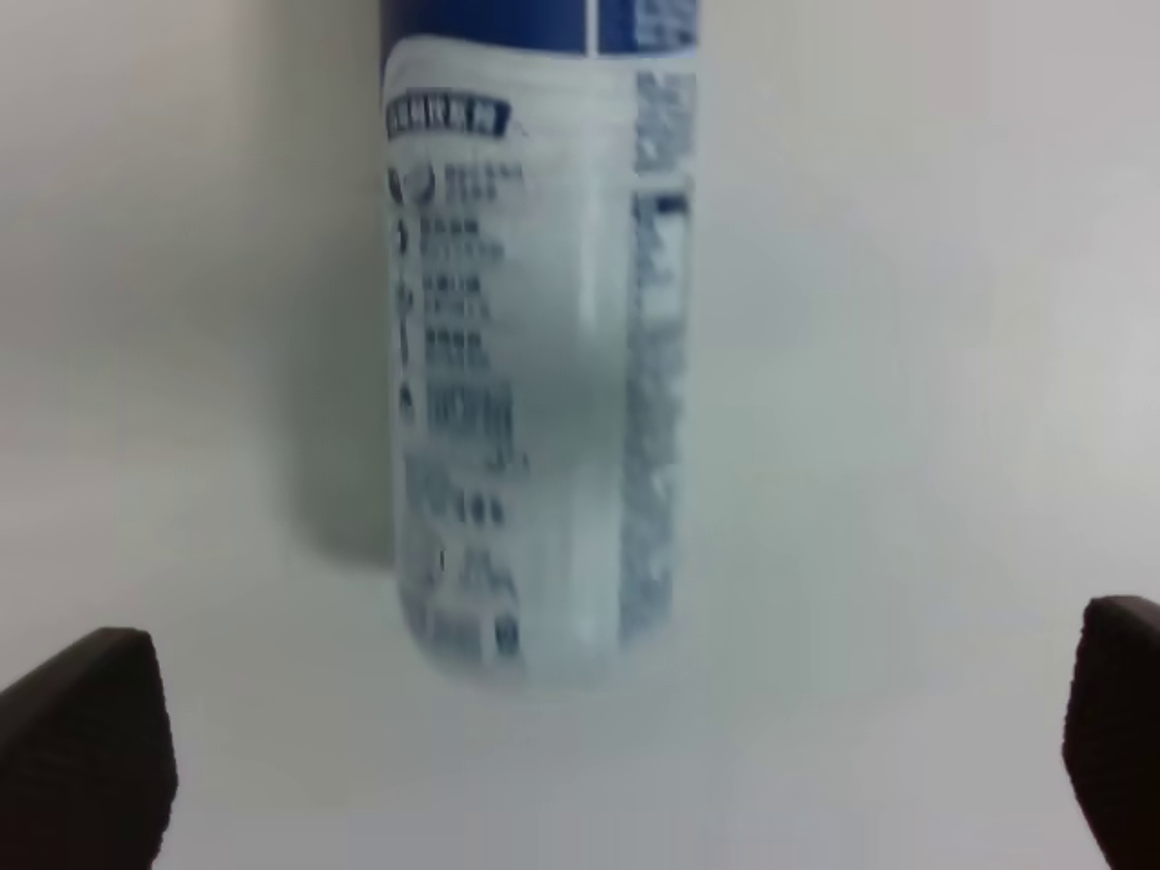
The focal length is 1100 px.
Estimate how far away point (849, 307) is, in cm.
21.1
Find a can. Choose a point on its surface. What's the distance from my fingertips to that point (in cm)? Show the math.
Where the fingertips would meet: at (619, 694), depth ≈ 12.0 cm
Can: at (537, 116), depth ≈ 15.1 cm
Forward = object depth − fingertip depth = 15.1 − 12.0 = 3.1 cm
Right of the fingertips ≈ -1.0 cm
Down from the fingertips ≈ -7.2 cm
Straight-line distance = √(forward² + right² + down²) = √(3.1² + (-1.0)² + (-7.2)²) = 7.9 cm
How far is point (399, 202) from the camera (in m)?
0.164
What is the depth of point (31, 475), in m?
0.206
